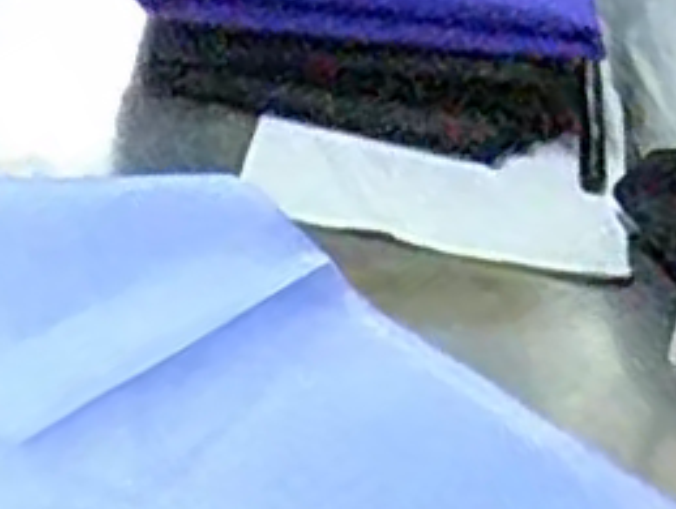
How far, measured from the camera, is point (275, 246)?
75.0 cm

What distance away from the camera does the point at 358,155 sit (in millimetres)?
861

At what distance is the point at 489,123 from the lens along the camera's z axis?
860 millimetres

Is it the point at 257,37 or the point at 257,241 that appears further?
the point at 257,37

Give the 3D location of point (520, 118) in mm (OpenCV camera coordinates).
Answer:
(106, -79, 860)

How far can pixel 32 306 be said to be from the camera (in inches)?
26.83

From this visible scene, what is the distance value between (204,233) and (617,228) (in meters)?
0.247

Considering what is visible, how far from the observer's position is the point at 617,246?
839 mm

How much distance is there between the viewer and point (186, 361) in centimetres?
68.5

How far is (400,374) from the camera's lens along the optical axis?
0.710m

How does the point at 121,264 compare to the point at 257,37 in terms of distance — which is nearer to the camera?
the point at 121,264

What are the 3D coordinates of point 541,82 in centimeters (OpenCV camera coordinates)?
(11.8, -10.0, 86.1)

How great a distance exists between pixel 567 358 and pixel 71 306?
0.857 feet

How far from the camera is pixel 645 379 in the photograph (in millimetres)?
773

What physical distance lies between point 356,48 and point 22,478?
42.4cm

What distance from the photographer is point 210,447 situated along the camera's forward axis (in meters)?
0.651

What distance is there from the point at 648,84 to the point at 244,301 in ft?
0.907

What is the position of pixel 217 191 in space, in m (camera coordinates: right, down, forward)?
(-0.063, -0.033, 0.766)

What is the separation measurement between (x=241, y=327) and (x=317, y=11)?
0.222m

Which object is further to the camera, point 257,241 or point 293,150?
point 293,150

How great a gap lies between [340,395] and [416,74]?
242mm
